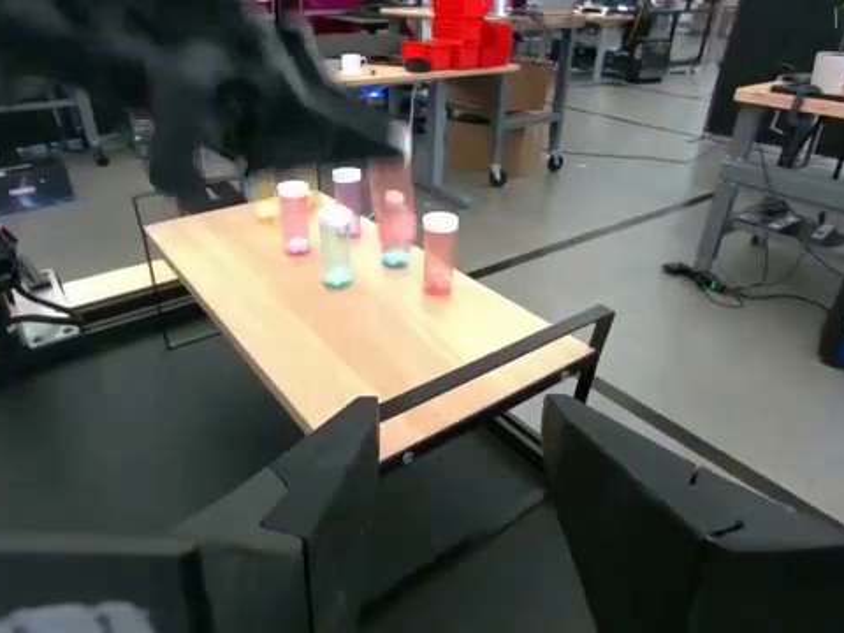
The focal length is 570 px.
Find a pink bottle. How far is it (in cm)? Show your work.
Pixel: (440, 222)
Opposite edges: (440, 211), (440, 294)
Size in the image = 294 - 211 = 83 px
True size ~ 6.5 cm
Distance from the camera = focal length * true size / size in the image = 570 * 6.5 / 83 = 44.6 cm
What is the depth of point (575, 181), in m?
3.798
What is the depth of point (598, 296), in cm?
248.7
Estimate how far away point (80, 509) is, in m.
0.449
